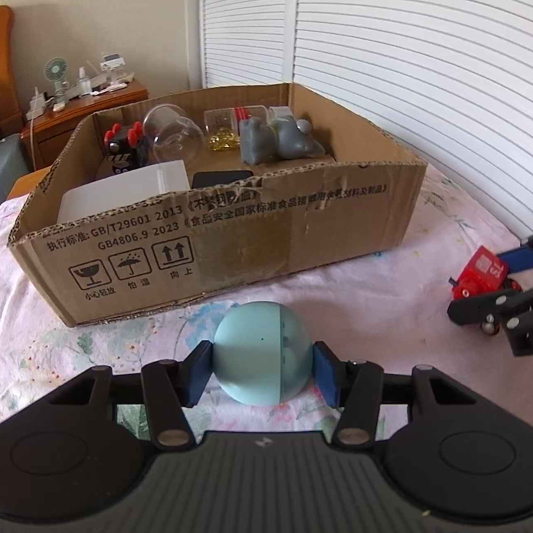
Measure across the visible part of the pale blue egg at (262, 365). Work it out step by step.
Actual size ≈ 5.1 cm
Endpoints: (262, 406), (263, 301)
Size in pixels = √((263 − 262)² + (406 − 301)²) = 105 px
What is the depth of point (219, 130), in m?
0.279
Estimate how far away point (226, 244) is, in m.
0.162
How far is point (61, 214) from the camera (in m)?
0.149
